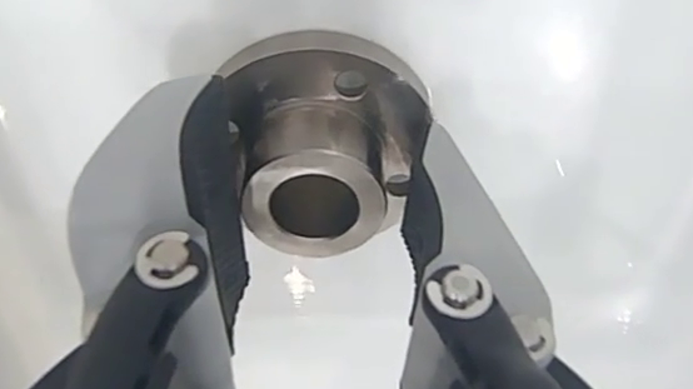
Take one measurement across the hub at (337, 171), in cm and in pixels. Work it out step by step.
Actual size ≈ 4.6 cm
Edge pixels: (315, 31), (350, 249)
Size in the image = √((350 − 315)² + (249 − 31)²) = 221 px
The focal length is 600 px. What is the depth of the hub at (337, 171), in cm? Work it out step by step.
Depth = focal length × actual size ÷ size in the image = 600 × 4.6 ÷ 221 = 12.5 cm
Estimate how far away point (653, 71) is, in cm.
12.5
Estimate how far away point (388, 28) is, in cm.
12.1
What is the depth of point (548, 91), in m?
0.129
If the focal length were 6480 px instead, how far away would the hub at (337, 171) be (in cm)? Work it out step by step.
Depth = focal length × actual size ÷ size in the image = 6480 × 4.6 ÷ 221 = 134.9 cm
